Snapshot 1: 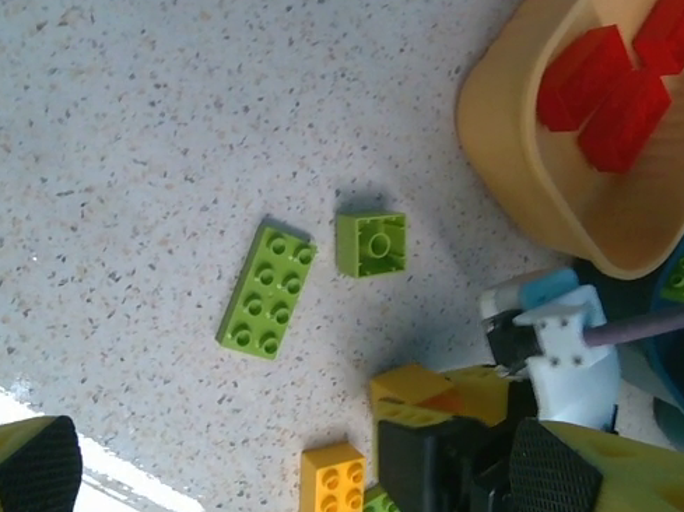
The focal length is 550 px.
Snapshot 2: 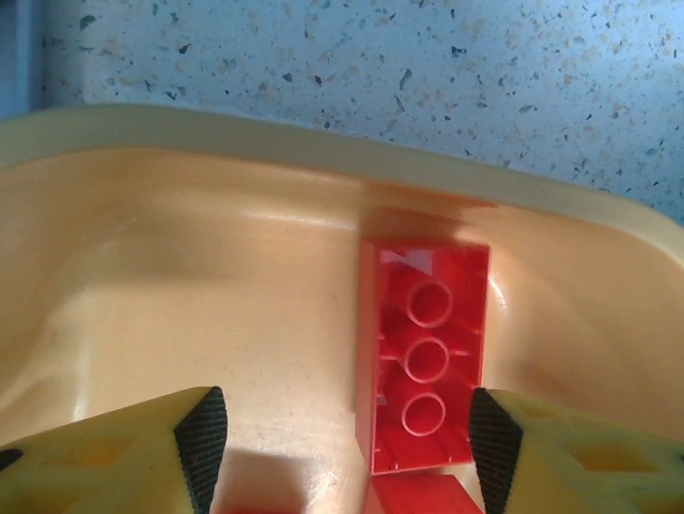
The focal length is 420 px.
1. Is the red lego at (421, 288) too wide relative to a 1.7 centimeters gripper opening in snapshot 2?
Yes.
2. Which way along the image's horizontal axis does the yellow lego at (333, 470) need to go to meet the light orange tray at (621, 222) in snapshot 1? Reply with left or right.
Right.
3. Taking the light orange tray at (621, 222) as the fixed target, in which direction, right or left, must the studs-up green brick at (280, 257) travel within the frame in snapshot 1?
Right.
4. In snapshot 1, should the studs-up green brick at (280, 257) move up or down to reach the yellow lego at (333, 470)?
Down.
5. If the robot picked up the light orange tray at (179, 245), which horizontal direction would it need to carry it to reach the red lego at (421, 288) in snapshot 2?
Right.
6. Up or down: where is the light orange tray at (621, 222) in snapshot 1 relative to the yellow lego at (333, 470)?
Up.
